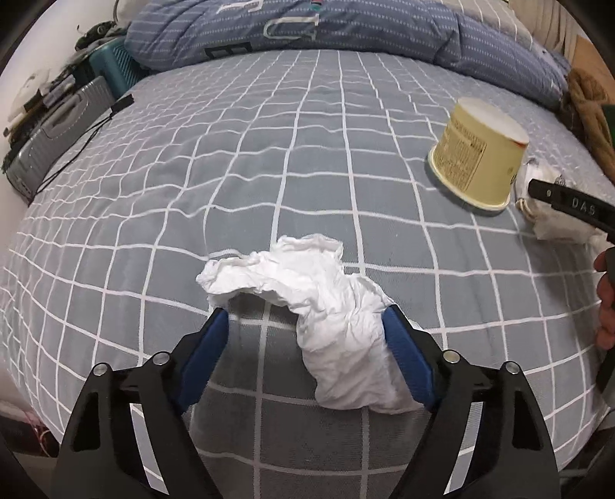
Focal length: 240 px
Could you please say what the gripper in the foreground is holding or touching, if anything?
A crumpled white tissue
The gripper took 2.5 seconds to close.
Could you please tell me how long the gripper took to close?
2.5 seconds
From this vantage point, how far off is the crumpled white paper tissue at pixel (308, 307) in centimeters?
9.7 cm, roughly.
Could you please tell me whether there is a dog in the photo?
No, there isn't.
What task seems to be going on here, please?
Picking up crumpled tissue
